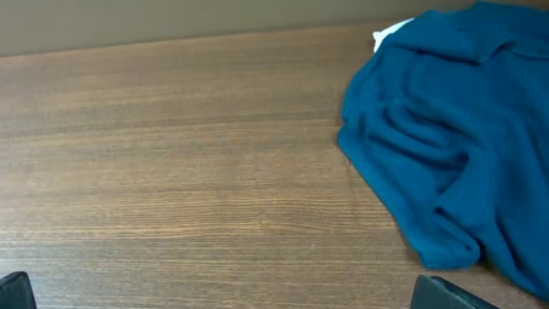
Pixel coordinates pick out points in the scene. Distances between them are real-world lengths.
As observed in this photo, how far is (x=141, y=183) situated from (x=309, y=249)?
16.4 centimetres

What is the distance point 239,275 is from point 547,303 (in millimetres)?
191

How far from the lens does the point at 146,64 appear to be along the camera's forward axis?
1.758 ft

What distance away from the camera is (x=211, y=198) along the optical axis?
1.099ft

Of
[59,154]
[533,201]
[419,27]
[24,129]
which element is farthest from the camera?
[419,27]

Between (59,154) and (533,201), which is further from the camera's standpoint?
(59,154)

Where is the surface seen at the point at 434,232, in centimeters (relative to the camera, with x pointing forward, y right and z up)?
(28.5, 10.9, -5.3)

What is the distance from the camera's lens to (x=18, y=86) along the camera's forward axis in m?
0.51

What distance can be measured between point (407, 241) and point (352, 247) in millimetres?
40

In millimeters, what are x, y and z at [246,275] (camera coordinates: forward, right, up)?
(277, -20, -85)

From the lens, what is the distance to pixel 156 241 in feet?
0.99

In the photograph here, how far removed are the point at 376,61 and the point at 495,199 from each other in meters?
0.24

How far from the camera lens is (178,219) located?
31.7cm

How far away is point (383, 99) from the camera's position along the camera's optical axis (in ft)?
1.35

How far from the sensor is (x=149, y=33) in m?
0.59

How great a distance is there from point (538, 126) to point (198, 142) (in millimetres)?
293

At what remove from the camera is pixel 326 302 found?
260mm

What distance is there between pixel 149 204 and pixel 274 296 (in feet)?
0.45

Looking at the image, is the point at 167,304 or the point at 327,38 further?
the point at 327,38

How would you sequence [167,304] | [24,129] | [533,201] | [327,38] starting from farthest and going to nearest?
1. [327,38]
2. [24,129]
3. [533,201]
4. [167,304]

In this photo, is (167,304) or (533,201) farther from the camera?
(533,201)

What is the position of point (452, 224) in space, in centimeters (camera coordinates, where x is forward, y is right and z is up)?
(28.2, 12.0, -4.8)

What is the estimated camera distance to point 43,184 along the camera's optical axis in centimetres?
35.5
